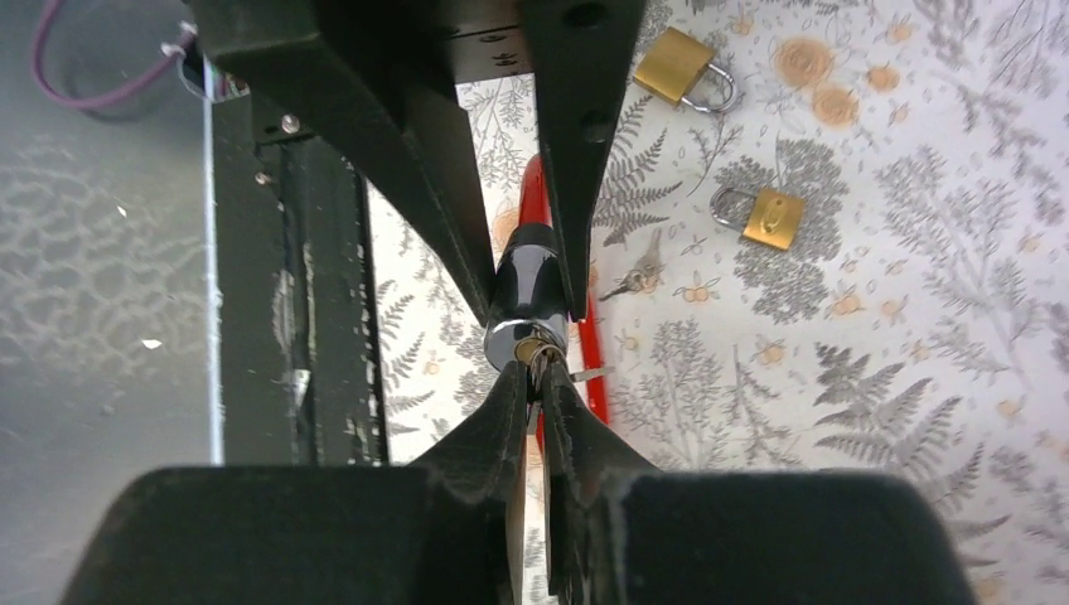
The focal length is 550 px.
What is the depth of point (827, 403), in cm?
34.7
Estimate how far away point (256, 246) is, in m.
0.422
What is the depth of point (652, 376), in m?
0.366
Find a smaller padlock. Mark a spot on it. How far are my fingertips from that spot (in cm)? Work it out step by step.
Where the fingertips would meet: at (536, 375), depth ≈ 14.9 cm
Smaller padlock: at (769, 227), depth ≈ 36.1 cm
Ahead = object depth - fingertip depth = 36.1 - 14.9 = 21.2 cm
Right of the fingertips ≈ 15.4 cm
Down from the fingertips ≈ -7.2 cm
Total distance = √(ahead² + right² + down²) = √(21.2² + 15.4² + (-7.2)²) = 27.2 cm
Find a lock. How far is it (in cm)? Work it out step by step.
Location: (677, 62)
Opposite edges: (650, 50), (731, 104)
Apparent size = √((731 - 650)² + (104 - 50)²) = 97 px
Real size ≈ 7.1 cm
Depth = focal length × real size / apparent size = 550 × 7.1 / 97 = 40.3 cm
